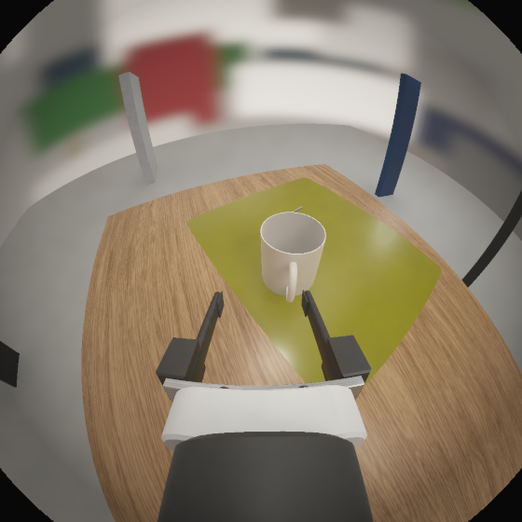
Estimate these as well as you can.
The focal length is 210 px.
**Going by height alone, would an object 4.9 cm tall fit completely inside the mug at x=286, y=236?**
Yes.

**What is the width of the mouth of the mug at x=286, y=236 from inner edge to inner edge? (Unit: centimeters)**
8.7

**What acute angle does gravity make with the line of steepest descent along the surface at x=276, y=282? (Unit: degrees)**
0

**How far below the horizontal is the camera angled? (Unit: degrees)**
48

